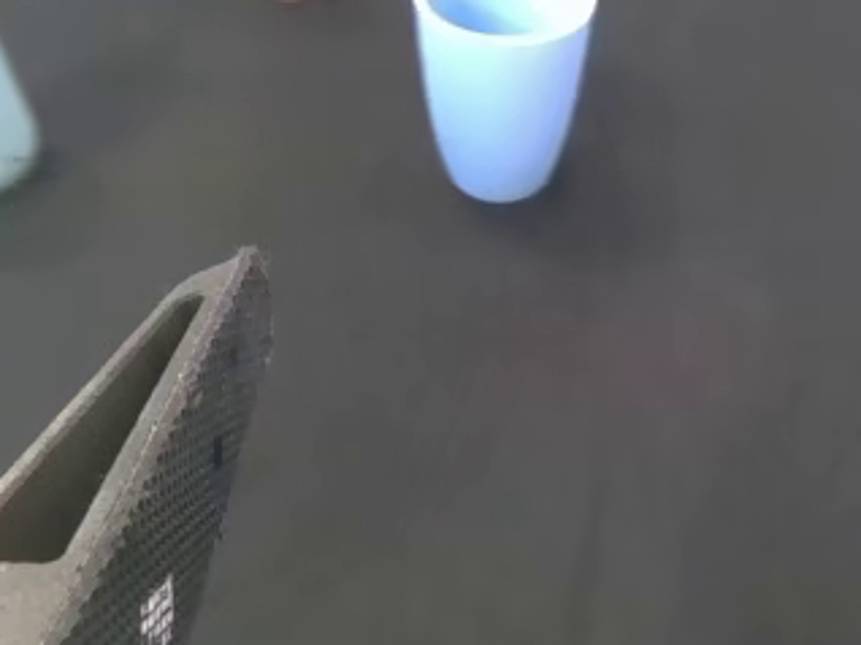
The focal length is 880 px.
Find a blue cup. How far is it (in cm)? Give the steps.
Location: (502, 63)
Edge pixels: (421, 71), (583, 71)
Size in the image = 583 - 421 = 162 px
Physical size ≈ 7.2 cm
Depth = focal length × physical size / size in the image = 880 × 7.2 / 162 = 39.1 cm
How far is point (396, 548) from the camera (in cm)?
33.0
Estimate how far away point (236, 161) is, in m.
0.455
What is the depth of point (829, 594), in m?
0.326
